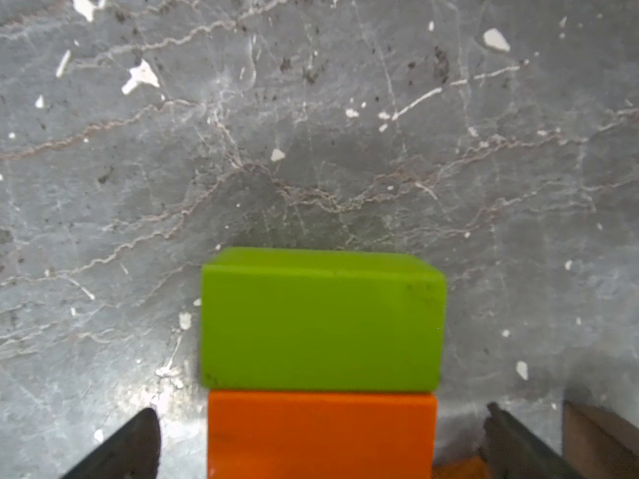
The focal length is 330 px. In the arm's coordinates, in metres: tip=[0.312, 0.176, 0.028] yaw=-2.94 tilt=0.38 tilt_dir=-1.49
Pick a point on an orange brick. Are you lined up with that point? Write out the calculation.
Orange brick: pixel (320, 445)
Where the gripper would land: (331, 424)
Gap right in the picture ~ -0.003 m
Gap up in the picture ~ 0.002 m
Picture right, in the arm's axes = (cos(yaw), sin(yaw)) = (cos(-2.94), sin(-2.94)) = (-0.980, -0.200)
Picture up, in the arm's axes = (-sin(yaw), cos(yaw)) = (0.200, -0.980)
Move = gap right * picture right + gap up * picture up = -0.003 * (-0.980, -0.200) + 0.002 * (0.200, -0.980) = (0.003, -0.001) m
Target = tip + move = (0.312, 0.176) + (0.003, -0.001) = (0.315, 0.175) m
Length of the move = sqrt(0.003**2 + (-0.001)**2) = 0.003 m
Lined up (within 0.02 m)? 0.003 < 0.02, so yes
